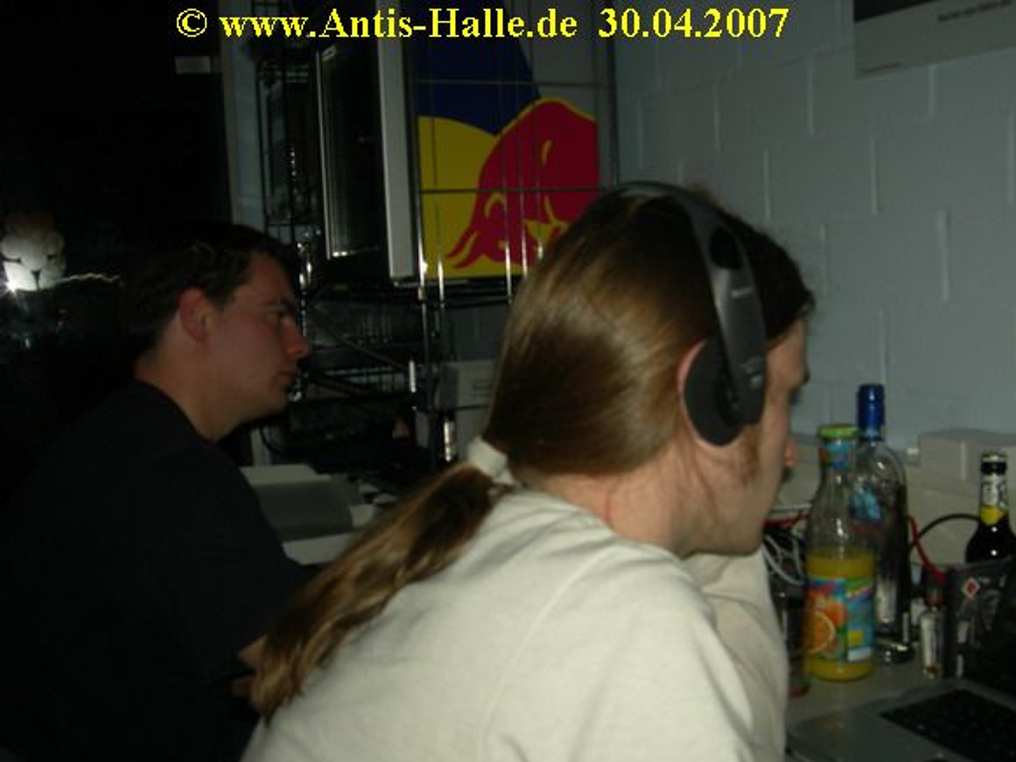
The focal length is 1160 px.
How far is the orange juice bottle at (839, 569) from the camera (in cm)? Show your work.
Endpoints: (839, 425), (839, 682)
Actual span ~ 29.3 cm
Span in pixels = 682 - 425 = 257 px
Distance = focal length * actual span / span in pixels = 1160 * 29.3 / 257 = 132.2 cm
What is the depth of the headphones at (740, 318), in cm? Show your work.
Endpoints: (637, 180), (729, 444)
Actual span ~ 19.0 cm
Span in pixels = sqrt((729 - 637)**2 + (444 - 180)**2) = 280 px
Distance = focal length * actual span / span in pixels = 1160 * 19.0 / 280 = 78.7 cm
